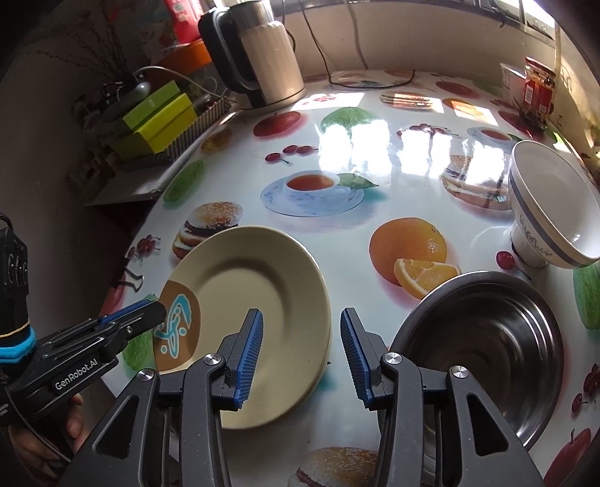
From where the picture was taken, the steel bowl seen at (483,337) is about 0.109 metres away.
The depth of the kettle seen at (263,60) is 0.289 metres.
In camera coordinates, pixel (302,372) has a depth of 0.115 metres.
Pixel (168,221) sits 0.284 metres from the camera.
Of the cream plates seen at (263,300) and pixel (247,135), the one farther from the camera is pixel (247,135).
